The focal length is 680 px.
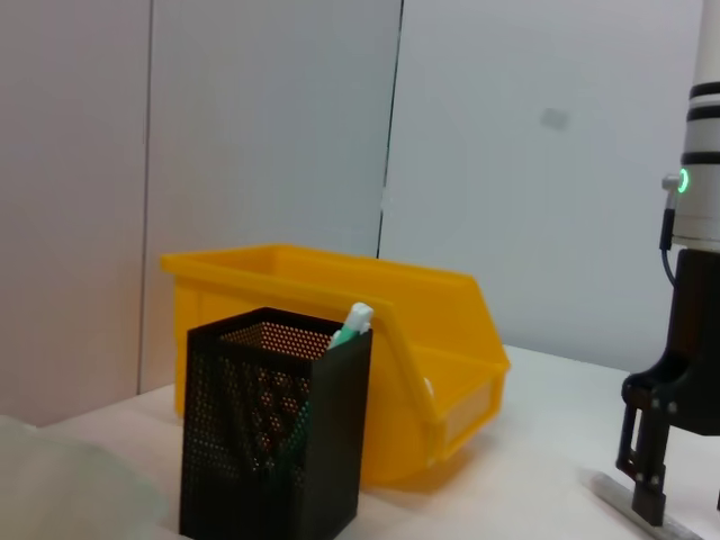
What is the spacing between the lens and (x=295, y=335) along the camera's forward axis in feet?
1.294

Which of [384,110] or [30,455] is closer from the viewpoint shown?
[30,455]

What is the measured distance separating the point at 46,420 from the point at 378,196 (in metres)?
0.499

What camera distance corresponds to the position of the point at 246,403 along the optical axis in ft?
1.083

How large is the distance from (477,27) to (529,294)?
0.319 metres

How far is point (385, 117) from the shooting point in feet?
2.777

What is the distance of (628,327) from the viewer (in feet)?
2.535

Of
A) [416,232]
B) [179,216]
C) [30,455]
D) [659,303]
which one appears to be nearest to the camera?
[30,455]

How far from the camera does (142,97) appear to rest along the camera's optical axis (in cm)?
50.3

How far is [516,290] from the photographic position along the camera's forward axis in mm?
819

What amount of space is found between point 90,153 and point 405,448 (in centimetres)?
28.7

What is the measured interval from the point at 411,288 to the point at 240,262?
137 millimetres

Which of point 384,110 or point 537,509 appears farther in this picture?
point 384,110

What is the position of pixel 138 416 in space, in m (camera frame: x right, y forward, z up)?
(-0.157, 0.507, -0.106)

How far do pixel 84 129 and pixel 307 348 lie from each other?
0.721ft

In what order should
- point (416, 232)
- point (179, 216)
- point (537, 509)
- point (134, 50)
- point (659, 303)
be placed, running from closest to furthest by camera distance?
1. point (537, 509)
2. point (134, 50)
3. point (179, 216)
4. point (659, 303)
5. point (416, 232)

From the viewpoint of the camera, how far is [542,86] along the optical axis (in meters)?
0.784

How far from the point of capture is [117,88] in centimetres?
48.3

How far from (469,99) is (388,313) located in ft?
1.635

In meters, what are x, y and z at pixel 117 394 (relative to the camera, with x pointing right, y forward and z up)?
(-0.179, 0.528, -0.093)

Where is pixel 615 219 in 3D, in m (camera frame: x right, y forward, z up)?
(0.293, 0.767, 0.059)

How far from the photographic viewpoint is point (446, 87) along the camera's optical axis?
828mm

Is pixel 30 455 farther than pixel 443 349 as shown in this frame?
No
